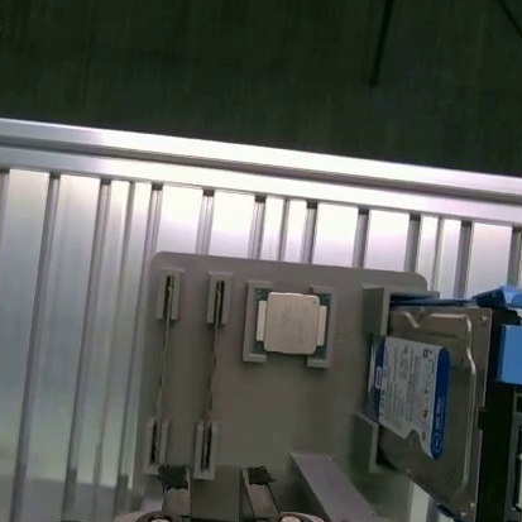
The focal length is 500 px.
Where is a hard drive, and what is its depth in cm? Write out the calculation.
Pixel: (451, 376)
Opposite edges: (437, 502), (465, 305)
Span in pixels = √((465 − 437)² + (502 − 305)²) = 199 px
Actual span ≈ 10.3 cm
Depth = focal length × actual span ÷ span in pixels = 500 × 10.3 ÷ 199 = 25.9 cm
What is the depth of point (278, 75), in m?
1.241
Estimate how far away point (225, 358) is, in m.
0.371
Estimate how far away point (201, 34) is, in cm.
124.6
